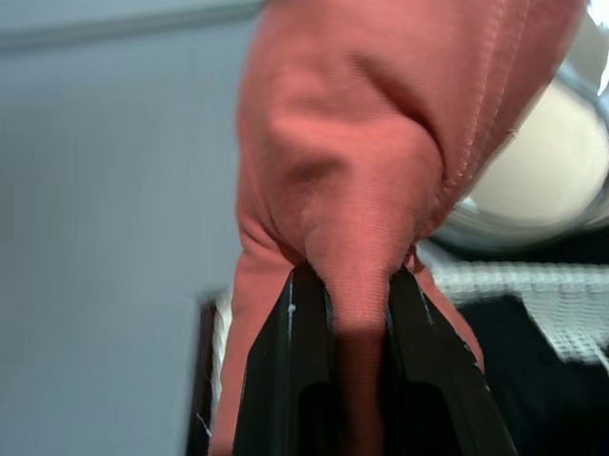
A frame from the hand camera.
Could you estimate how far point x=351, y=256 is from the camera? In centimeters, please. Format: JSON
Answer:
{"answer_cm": 9.6}
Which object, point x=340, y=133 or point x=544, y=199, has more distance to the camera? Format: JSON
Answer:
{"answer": "point x=544, y=199"}
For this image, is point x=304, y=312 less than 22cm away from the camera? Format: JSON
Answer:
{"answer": true}
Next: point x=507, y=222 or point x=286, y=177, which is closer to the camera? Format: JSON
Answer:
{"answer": "point x=286, y=177"}
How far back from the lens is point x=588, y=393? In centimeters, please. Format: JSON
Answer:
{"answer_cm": 24.8}
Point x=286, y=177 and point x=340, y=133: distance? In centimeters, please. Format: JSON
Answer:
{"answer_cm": 2.0}
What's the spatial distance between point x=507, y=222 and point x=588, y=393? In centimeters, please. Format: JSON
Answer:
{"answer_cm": 14.7}
